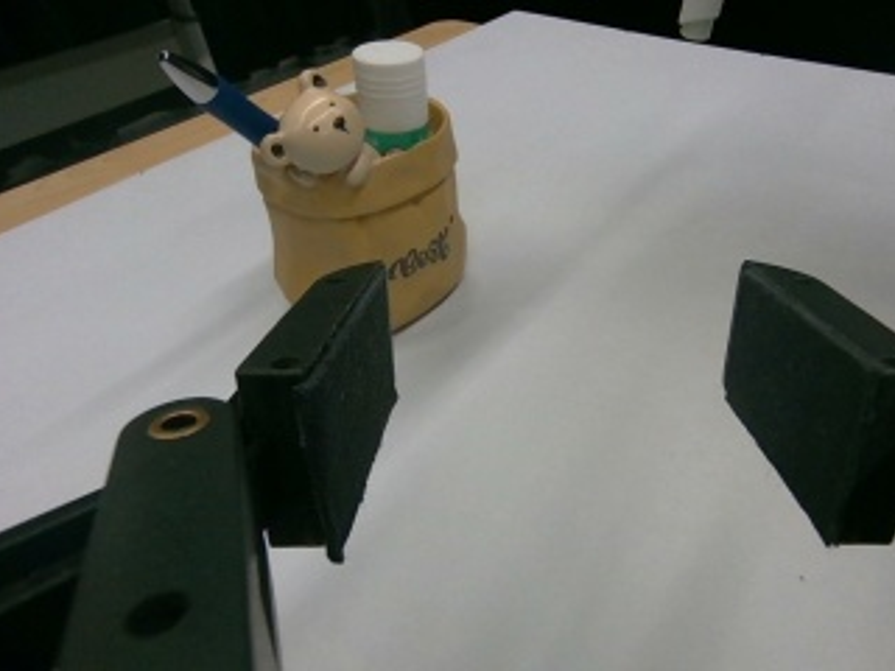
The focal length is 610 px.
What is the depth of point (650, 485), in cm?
20.5
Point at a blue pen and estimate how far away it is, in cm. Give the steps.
Pixel: (222, 96)
Edges: (159, 56), (269, 132)
Span in pixels = √((269 - 159)² + (132 - 56)²) = 134 px
True span ≈ 3.9 cm
Depth = focal length × true span / span in pixels = 610 × 3.9 / 134 = 17.8 cm
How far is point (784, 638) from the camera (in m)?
0.167
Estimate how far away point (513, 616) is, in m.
0.174
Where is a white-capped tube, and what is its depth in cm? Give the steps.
Pixel: (390, 85)
Edges: (387, 40), (394, 149)
Span in pixels = √((394 - 387)² + (149 - 40)²) = 109 px
True span ≈ 3.8 cm
Depth = focal length × true span / span in pixels = 610 × 3.8 / 109 = 21.3 cm
